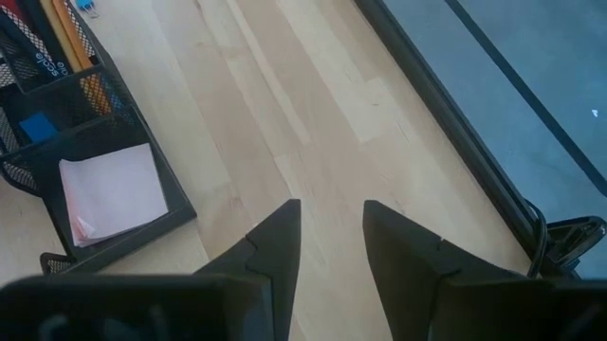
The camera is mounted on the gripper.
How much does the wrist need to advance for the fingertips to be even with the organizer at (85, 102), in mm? 154 mm
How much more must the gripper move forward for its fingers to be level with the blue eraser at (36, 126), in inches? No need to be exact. 7 in
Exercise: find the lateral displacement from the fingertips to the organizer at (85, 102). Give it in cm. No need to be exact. 19 cm to the left
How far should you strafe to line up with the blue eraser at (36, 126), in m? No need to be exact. 0.24 m to the left
